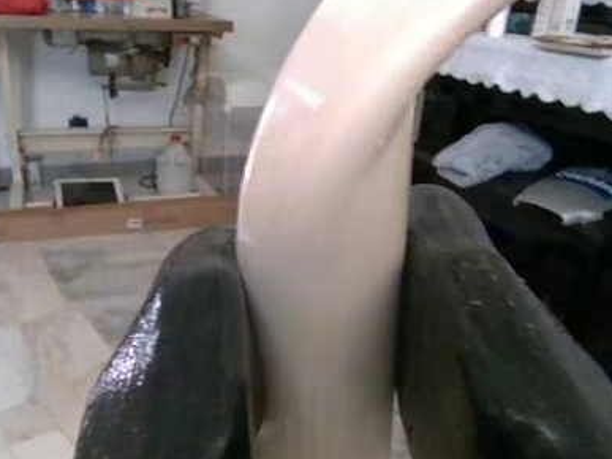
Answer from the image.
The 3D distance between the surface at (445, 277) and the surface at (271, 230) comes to 19 millimetres.
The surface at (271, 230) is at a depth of 72 millimetres.
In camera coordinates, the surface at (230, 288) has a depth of 73 millimetres.
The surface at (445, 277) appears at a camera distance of 69 millimetres.
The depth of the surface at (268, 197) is 72 millimetres.
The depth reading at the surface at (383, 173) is 69 millimetres.
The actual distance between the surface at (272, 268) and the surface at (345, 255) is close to 9 millimetres.
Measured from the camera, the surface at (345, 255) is 71 millimetres away.
